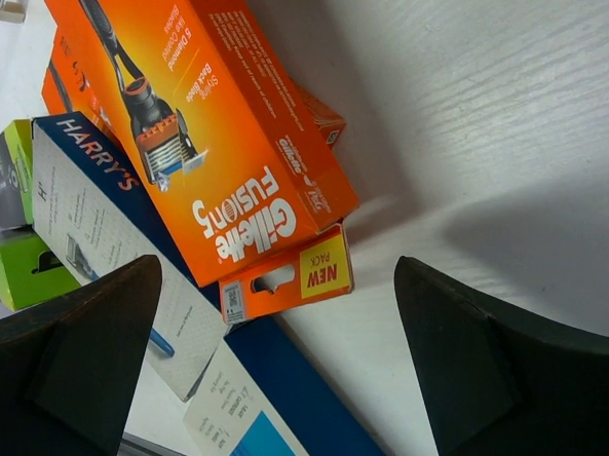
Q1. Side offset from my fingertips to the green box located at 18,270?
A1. Left by 206 mm.

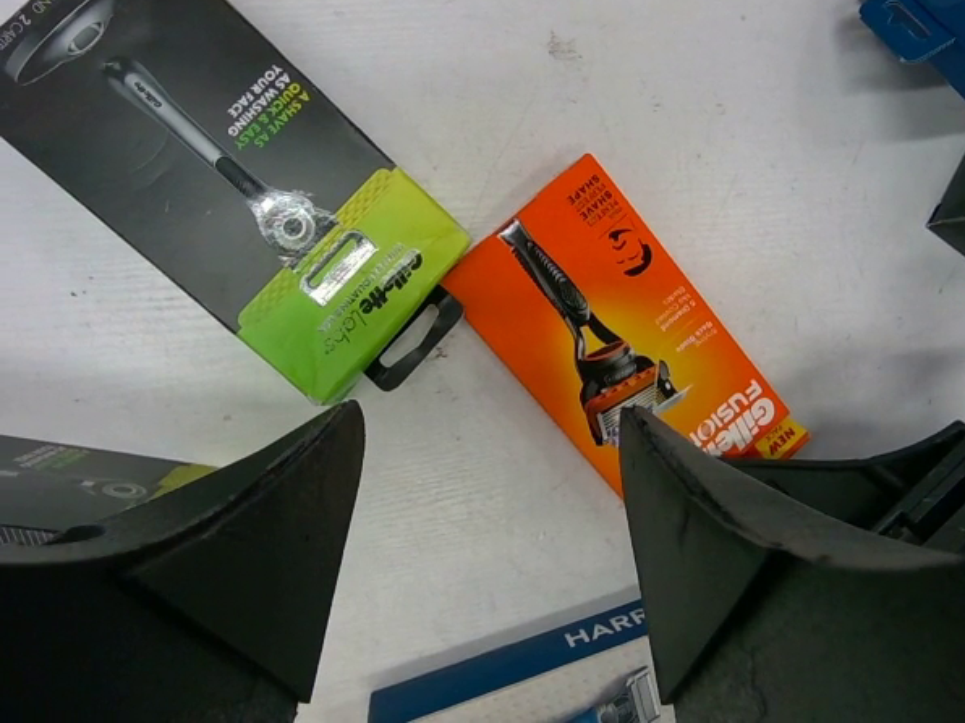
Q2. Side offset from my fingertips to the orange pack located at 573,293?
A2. Right by 32 mm.

